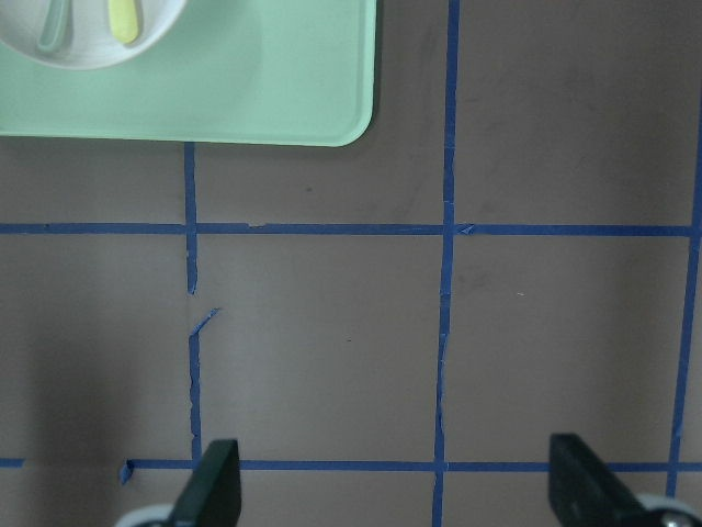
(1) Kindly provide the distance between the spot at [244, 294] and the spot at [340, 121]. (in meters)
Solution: About 0.188 m apart.
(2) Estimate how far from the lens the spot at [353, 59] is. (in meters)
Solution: About 0.463 m.
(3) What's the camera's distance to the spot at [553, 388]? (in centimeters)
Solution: Depth: 50.8 cm.
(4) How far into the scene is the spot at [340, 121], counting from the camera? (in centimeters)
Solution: Roughly 47.1 cm.
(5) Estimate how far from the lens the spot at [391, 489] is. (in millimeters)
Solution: Around 521 mm.
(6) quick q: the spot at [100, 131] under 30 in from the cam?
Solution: yes
